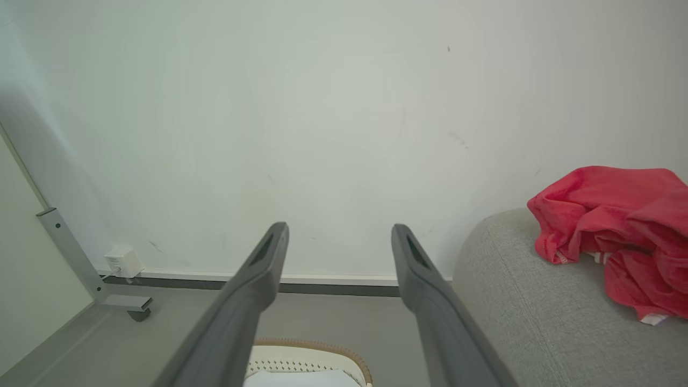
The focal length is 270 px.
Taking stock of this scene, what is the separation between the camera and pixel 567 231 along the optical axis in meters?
0.290

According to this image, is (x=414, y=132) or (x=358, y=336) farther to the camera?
(x=358, y=336)

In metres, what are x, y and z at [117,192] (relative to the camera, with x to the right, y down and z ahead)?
(-0.675, -0.067, 0.776)

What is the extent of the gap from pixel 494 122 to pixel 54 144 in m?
1.181

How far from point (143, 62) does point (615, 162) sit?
1027 mm

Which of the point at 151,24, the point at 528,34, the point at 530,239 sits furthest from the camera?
the point at 151,24

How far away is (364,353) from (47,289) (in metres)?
0.858

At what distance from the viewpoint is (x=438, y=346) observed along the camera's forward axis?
65 millimetres

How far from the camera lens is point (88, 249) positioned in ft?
3.076

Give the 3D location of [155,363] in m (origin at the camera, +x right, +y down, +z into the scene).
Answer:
(-0.477, 0.385, 0.655)

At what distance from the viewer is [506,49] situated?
440 millimetres

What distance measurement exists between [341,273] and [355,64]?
527 millimetres

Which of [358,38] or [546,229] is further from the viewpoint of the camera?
[358,38]

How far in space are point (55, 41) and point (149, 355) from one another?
834 millimetres

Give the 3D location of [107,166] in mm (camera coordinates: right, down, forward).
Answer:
(-674, -139, 738)

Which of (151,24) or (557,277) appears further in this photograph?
(151,24)

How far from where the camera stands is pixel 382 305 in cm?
73.8

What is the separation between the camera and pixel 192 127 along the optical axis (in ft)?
2.066

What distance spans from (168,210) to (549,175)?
0.976 m

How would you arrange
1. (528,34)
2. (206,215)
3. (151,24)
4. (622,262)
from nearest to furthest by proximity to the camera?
1. (622,262)
2. (528,34)
3. (151,24)
4. (206,215)

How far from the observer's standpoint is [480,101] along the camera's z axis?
48.6cm

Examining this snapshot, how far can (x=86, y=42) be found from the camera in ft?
1.899

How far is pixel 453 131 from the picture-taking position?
0.521 meters
